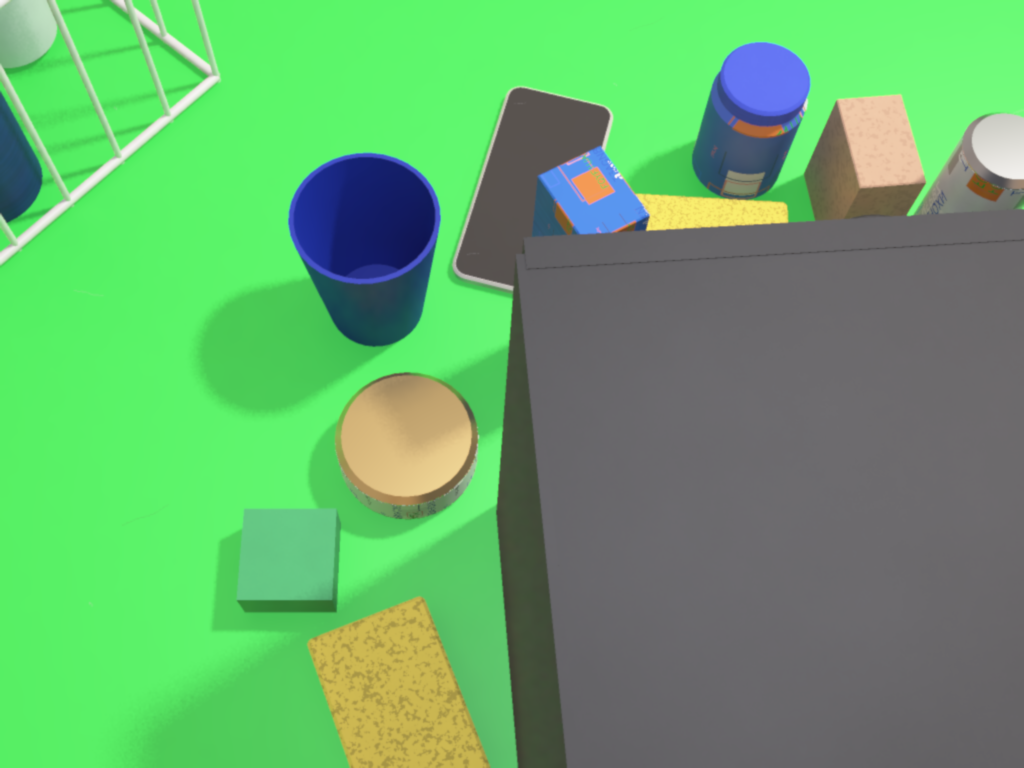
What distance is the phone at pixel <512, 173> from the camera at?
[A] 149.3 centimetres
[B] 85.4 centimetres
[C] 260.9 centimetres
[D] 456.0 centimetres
B
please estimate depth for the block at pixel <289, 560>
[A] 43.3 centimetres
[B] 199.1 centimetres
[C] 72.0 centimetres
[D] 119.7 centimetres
C
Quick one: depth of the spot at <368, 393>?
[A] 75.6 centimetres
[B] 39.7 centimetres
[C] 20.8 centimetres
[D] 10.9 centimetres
A
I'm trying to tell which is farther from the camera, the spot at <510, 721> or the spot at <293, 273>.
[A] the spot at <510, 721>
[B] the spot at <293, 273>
B
